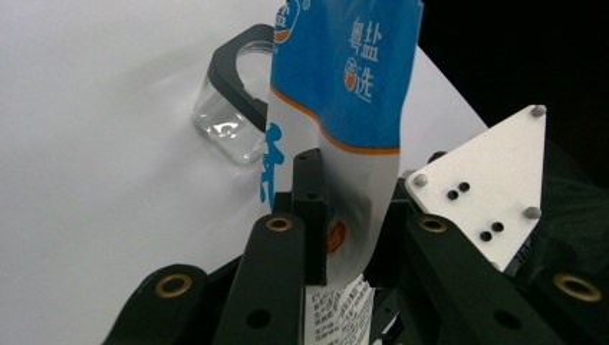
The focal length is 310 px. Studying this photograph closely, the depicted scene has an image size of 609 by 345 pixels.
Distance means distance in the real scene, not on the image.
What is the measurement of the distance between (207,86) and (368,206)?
0.179 meters

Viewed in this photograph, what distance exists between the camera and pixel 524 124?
5.88 inches

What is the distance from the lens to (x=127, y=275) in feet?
0.684

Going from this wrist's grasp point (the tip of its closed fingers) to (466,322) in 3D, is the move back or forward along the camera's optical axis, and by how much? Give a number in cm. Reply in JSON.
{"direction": "back", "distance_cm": 6.3}

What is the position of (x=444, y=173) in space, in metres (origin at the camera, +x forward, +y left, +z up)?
(0.140, -0.063, 0.000)

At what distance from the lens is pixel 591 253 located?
0.808 feet

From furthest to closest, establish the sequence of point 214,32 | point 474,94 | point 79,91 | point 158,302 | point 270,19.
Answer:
point 474,94 → point 270,19 → point 214,32 → point 79,91 → point 158,302

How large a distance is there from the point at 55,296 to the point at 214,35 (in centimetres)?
25.8

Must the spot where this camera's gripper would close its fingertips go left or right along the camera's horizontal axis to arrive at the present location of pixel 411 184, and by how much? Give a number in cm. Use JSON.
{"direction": "right", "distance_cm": 3.8}

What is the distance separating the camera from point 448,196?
0.448ft

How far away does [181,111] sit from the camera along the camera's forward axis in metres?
0.270

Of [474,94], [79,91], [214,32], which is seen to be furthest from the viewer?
[474,94]

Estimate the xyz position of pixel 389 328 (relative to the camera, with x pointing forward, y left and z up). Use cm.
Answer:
(18.0, -4.9, -9.0)

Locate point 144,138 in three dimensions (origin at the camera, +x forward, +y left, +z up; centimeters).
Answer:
(24.6, 12.7, 2.7)

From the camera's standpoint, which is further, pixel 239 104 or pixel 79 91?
pixel 79 91

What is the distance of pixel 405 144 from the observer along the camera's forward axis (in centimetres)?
39.8

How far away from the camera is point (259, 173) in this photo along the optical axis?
0.931 feet

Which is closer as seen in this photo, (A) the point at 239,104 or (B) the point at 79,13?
(A) the point at 239,104

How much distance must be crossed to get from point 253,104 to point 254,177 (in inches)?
3.49

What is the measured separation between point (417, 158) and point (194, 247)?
11.42 inches

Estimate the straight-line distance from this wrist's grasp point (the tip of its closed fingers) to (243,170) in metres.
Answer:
0.178

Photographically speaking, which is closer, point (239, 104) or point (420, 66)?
point (239, 104)

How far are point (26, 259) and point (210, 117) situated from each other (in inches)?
5.97

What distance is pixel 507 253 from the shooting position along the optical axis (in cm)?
13.0

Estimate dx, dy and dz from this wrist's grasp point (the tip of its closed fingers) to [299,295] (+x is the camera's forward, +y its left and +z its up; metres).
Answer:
(-0.058, 0.011, -0.019)

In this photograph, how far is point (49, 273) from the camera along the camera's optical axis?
0.623 feet
